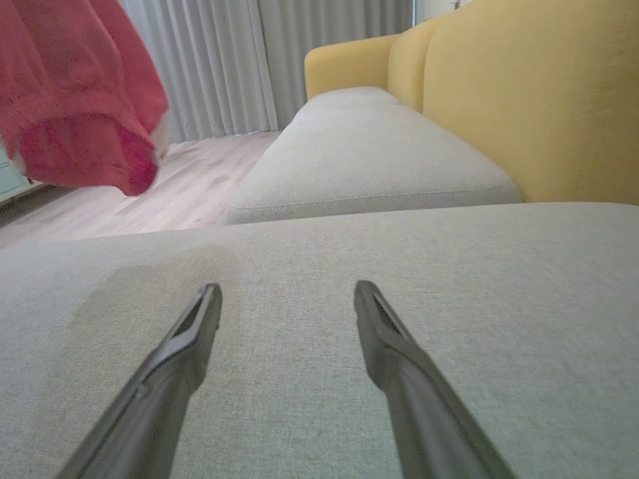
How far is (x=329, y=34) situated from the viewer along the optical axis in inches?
127.87

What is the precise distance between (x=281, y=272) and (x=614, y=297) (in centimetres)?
25.7

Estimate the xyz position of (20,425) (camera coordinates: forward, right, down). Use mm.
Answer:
(176, -191, 119)

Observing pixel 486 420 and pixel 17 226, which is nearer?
pixel 486 420

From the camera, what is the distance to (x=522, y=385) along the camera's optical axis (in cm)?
19.1

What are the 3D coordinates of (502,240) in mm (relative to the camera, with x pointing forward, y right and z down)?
(338, 176, 2)

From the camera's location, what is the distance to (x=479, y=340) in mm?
222

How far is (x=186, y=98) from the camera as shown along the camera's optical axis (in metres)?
3.522

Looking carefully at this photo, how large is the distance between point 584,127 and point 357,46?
238.3 cm

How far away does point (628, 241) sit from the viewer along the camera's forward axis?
0.324 metres

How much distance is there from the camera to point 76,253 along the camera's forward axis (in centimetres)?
39.9

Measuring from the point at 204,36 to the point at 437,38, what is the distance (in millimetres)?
2831

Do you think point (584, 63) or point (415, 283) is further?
point (584, 63)

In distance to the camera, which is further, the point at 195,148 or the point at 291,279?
the point at 195,148

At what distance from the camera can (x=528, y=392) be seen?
0.187 meters

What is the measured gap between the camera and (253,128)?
11.833 feet

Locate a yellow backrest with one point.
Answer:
[554, 100]

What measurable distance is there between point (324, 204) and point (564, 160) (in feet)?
1.255
